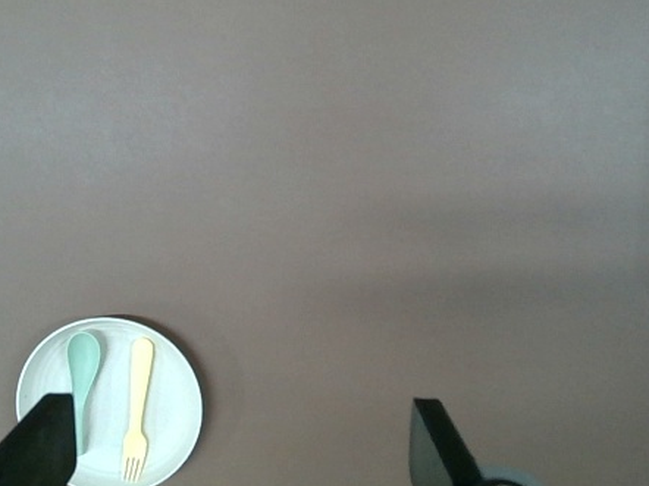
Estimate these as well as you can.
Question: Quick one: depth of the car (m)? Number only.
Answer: no car in this image

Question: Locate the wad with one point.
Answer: not in frame

Question: I need to know: is the plate over 0.77 metres from the camera?
Answer: no

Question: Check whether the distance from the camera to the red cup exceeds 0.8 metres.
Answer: no red cup in view

